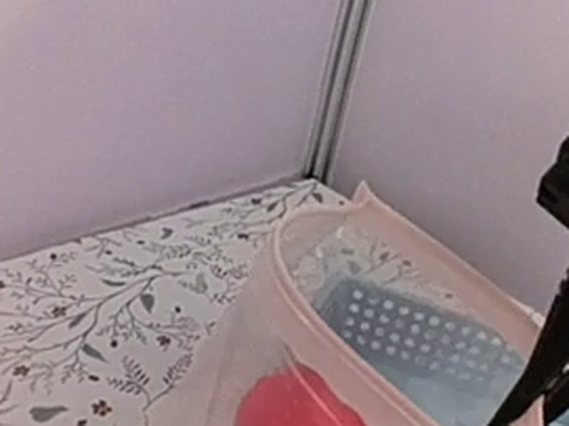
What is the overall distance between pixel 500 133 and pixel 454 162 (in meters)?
0.082

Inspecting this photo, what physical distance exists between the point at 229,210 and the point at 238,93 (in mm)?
146

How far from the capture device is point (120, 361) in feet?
2.038

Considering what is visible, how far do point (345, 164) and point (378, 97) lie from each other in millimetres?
120

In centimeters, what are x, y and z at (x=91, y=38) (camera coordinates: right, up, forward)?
(-19.9, 17.2, 69.5)

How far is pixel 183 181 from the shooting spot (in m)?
0.886

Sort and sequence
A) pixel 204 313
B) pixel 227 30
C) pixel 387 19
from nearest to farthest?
pixel 204 313 < pixel 227 30 < pixel 387 19

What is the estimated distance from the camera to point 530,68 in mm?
812

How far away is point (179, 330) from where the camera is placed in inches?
26.65

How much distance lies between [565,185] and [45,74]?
1.904 ft

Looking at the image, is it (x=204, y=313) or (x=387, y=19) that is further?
(x=387, y=19)

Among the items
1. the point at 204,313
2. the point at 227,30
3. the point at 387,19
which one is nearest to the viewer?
the point at 204,313

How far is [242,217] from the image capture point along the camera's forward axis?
2.904ft

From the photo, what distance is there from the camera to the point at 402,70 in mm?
944

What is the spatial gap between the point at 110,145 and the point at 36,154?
9.1 centimetres

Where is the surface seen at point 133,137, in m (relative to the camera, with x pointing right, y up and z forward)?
(-0.171, 0.083, 0.794)

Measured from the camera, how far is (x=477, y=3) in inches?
33.20

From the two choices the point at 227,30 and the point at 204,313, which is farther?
the point at 227,30

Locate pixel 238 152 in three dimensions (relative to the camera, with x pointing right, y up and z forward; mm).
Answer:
(-61, 79, 937)

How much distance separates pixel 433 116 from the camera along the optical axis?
925 mm

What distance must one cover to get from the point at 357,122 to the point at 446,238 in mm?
211

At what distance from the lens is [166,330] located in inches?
26.39
